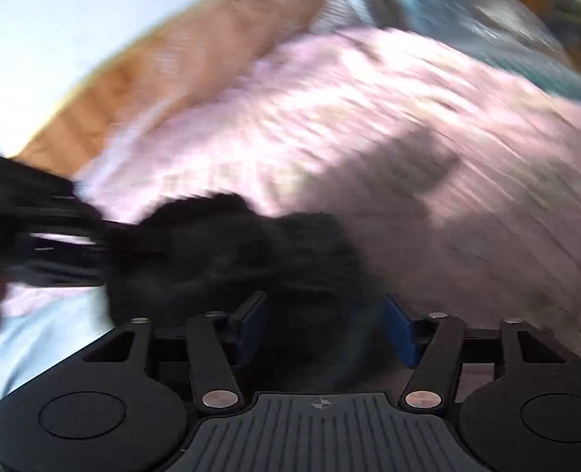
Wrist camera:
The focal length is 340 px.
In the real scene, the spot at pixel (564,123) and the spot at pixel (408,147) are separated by 0.16 meters, point to point.
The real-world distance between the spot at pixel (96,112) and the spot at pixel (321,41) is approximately 0.51 meters.
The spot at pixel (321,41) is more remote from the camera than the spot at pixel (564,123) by 0.40 meters.
